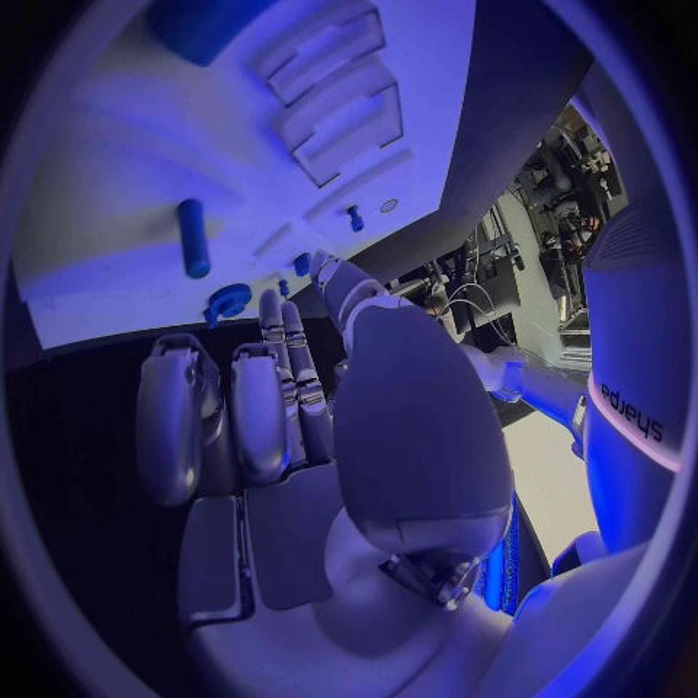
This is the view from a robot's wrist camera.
1. What's the z-distance of pixel (374, 181) from the camera, in centimetres? No need to be exact.
The depth is 15 cm.
2. am i right that pixel (444, 227) is further from camera than pixel (294, 246)
(Y/N)
Y
3. does the camera sit more than 30 cm from pixel (277, 210)
(Y/N)
N
4. How much distance separates the camera from pixel (252, 163), in centimetres? No need to be exact.
Close to 9 cm.
5. distance camera pixel (213, 278)
In centimetres, please. No need to be exact.
About 18 cm.
